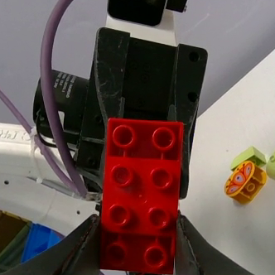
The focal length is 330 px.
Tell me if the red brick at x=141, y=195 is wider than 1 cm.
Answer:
yes
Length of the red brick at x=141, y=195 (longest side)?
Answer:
The object referred to as the red brick at x=141, y=195 is roughly 6.1 cm long.
